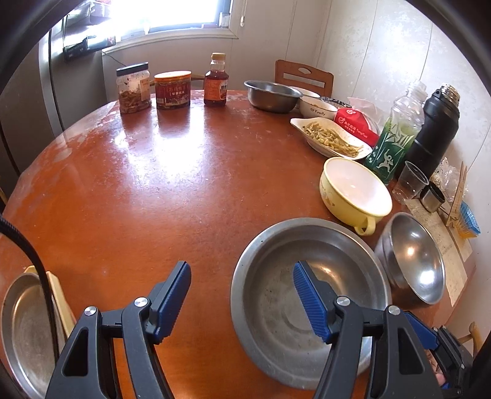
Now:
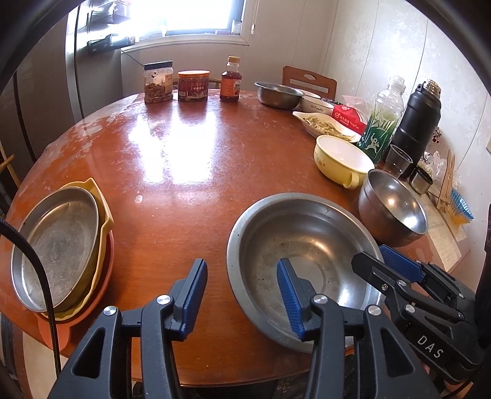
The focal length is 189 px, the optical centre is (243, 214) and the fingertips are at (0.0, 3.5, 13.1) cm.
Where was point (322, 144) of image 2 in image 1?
[330, 174]
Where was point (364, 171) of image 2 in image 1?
[382, 214]
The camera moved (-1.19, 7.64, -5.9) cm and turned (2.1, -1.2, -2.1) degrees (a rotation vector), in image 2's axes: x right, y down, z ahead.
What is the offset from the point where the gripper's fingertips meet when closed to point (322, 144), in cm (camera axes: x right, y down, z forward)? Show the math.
Match in image 1: (330, 174)
Lens distortion: too large to triangulate
Depth by eye ≈ 29.3 cm
Right of the camera ≈ 13.7 cm
Down from the camera ≈ -12.2 cm
Offset = (right, down, depth) − fingertips = (13.7, -12.2, 29.3) − (0.0, 3.5, 13.1) = (13.7, -15.7, 16.2) cm
Is that point where the fingertips would close? no
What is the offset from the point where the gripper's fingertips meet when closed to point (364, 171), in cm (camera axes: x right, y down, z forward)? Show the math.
Match in image 1: (382, 214)
Lens distortion: too large to triangulate
Depth by eye ≈ 23.8 cm
Right of the camera ≈ 18.2 cm
Down from the camera ≈ -6.4 cm
Offset = (right, down, depth) − fingertips = (18.2, -6.4, 23.8) − (0.0, 3.5, 13.1) = (18.2, -9.9, 10.7) cm
Is that point where the fingertips would close? no
